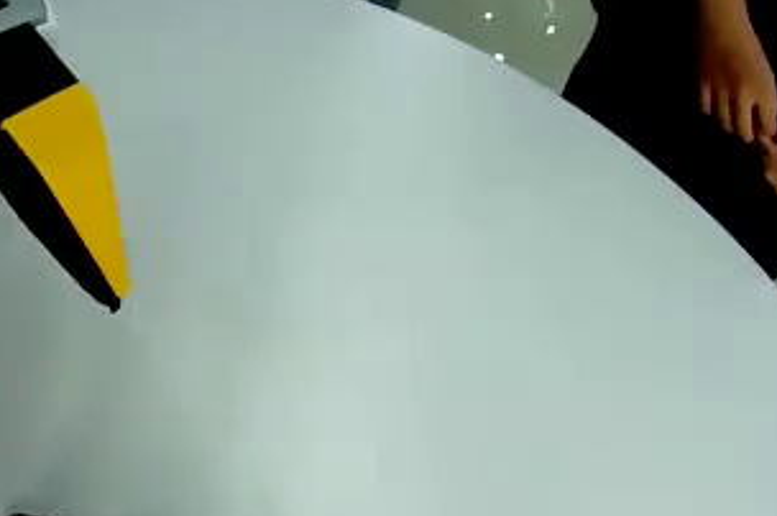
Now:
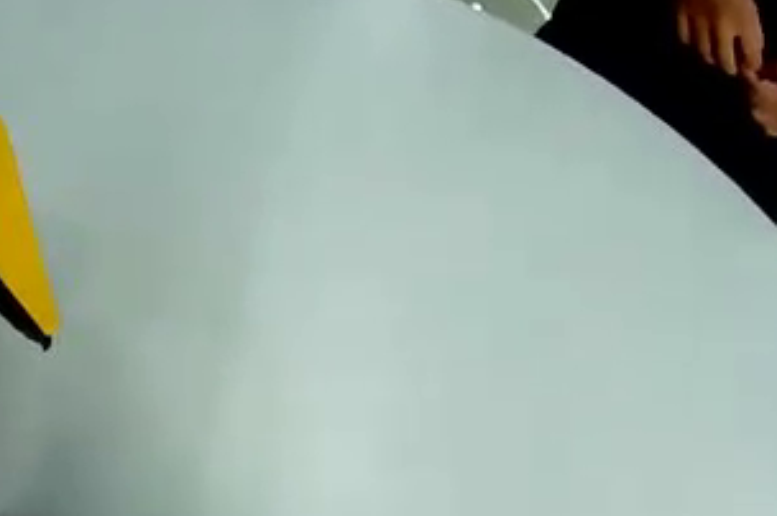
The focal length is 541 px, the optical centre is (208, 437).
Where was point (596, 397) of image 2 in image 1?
[589, 430]
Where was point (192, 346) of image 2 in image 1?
[213, 354]
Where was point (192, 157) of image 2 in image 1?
[224, 179]
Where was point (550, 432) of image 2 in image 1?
[543, 460]
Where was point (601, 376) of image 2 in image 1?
[595, 411]
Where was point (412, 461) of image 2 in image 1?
[411, 476]
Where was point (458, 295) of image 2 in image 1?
[463, 326]
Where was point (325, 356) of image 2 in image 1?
[336, 373]
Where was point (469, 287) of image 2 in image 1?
[473, 319]
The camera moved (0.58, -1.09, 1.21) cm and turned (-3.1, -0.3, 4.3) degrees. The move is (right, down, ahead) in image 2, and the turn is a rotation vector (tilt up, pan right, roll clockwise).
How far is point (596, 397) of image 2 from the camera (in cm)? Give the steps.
Match in image 1: (589, 430)
Lens distortion: too large to triangulate
Estimated depth: about 21.6 cm
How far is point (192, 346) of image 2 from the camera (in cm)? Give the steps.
Match in image 1: (213, 354)
Lens distortion: small
With the camera's turn undone = (213, 354) rotated by (3.1, 0.3, -4.3) degrees = (208, 324)
Parallax in y = 324 - 346 = -22 px
Pixels from centre = 324 - 437 = -113 px
Depth = (focal length * move down - pixels from centre * move ahead) / parallax = (541 * (-1.09) - (-113) * 1.21) / (-22) = (-589.69 - (-136.73)) / (-22) = -452.96 / (-22) = 20.6 cm
